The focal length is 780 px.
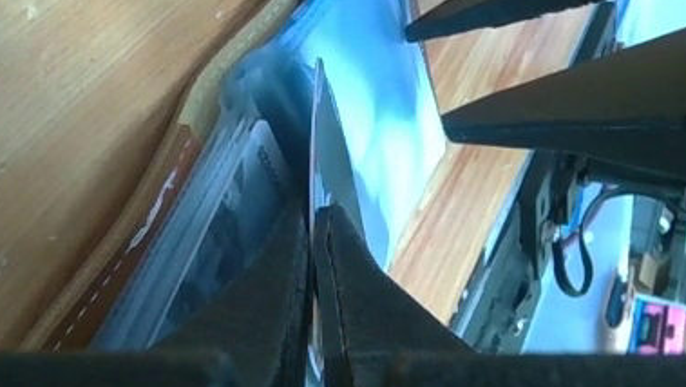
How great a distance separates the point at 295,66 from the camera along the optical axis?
0.16 m

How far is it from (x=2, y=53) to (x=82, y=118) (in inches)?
0.74

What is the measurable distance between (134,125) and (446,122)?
10.3 centimetres

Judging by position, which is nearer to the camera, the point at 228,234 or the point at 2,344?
the point at 2,344

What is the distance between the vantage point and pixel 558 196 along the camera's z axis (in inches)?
16.90

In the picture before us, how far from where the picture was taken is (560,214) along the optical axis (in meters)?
0.43

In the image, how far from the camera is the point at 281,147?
0.16 meters

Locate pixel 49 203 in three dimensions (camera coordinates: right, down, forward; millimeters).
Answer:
(-45, 1, 119)

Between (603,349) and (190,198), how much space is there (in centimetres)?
74.8

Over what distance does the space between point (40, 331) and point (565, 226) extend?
0.38m

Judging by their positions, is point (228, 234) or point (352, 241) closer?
point (352, 241)

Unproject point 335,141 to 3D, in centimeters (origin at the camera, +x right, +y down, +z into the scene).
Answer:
(-0.2, -1.2, 17.5)

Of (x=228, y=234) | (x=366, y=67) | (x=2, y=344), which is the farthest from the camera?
(x=366, y=67)

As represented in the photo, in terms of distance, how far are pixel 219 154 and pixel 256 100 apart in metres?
0.01

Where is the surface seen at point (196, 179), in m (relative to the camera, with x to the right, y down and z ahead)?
(-0.027, -0.003, 0.142)

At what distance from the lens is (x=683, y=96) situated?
0.17 m

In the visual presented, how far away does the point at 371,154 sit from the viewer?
19.9cm

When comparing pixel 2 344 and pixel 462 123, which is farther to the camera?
pixel 462 123

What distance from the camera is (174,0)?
0.13 metres

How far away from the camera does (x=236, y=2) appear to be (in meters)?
0.15

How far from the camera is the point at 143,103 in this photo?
0.438 ft

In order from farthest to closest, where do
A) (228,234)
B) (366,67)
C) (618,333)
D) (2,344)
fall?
1. (618,333)
2. (366,67)
3. (228,234)
4. (2,344)

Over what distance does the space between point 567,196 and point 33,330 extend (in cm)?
35.3
